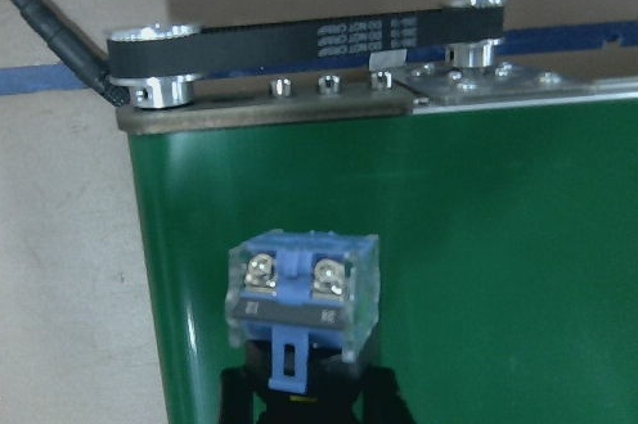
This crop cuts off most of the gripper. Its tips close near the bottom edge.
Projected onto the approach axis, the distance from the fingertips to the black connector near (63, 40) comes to 6.6 cm.
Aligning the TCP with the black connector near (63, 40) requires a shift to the left.
